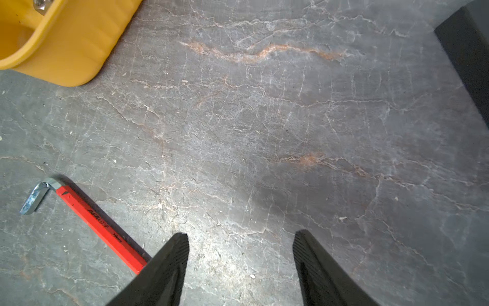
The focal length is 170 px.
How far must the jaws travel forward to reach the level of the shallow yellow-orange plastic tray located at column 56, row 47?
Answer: 122 mm
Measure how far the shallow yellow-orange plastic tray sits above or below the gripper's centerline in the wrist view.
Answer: 96 mm up
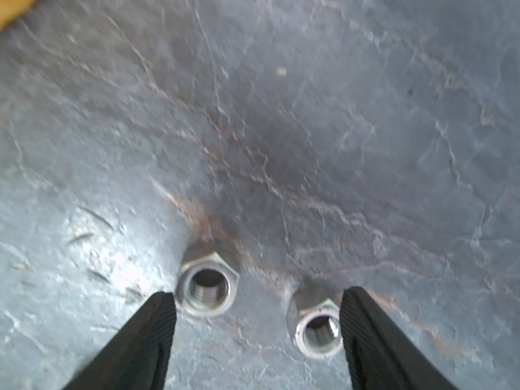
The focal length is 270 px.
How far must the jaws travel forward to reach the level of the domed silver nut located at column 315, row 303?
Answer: 13 mm
